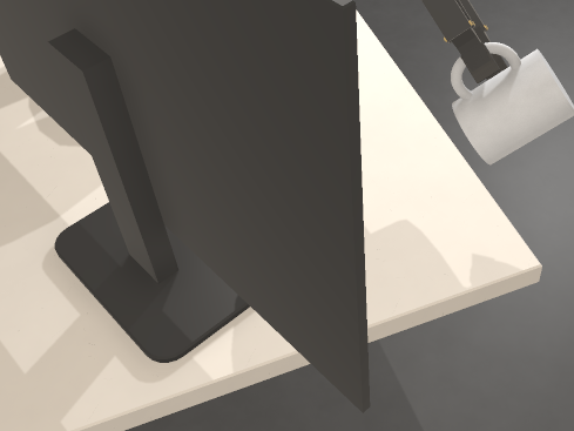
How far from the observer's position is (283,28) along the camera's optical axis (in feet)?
1.28

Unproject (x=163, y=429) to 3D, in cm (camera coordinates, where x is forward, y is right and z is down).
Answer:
(139.0, -21.4, 37.2)

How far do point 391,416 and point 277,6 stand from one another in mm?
1092

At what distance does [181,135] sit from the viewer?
1.945 feet

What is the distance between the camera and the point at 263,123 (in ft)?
1.54

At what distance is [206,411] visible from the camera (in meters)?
1.40

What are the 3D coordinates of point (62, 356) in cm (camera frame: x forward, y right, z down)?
(77.2, -21.5, 13.5)

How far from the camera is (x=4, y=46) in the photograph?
2.894 feet

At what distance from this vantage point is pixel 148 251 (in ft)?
2.52

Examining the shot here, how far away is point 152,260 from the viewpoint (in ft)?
2.56

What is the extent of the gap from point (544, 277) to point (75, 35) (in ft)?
3.74

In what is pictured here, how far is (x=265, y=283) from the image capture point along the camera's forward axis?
2.061 feet

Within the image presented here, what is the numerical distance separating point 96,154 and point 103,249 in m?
0.16

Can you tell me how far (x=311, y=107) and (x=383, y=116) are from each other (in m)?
0.56
